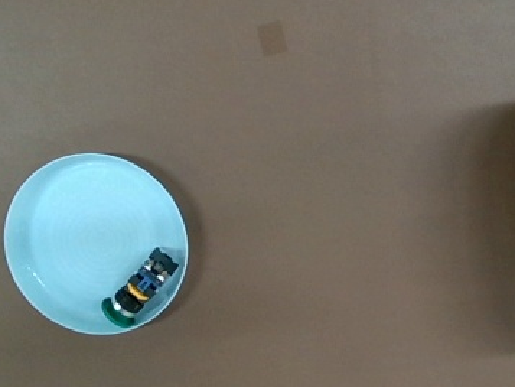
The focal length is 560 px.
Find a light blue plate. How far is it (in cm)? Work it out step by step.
Position in the image: (90, 215)
Opposite edges: (5, 244), (186, 244)
Size in pixels = 186 - 5 = 181 px
True size ≈ 18.6 cm
Depth = focal length · true size / size in pixels = 560 · 18.6 / 181 = 57.5 cm
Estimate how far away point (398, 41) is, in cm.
53.2
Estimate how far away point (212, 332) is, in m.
0.58
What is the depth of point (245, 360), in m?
0.59
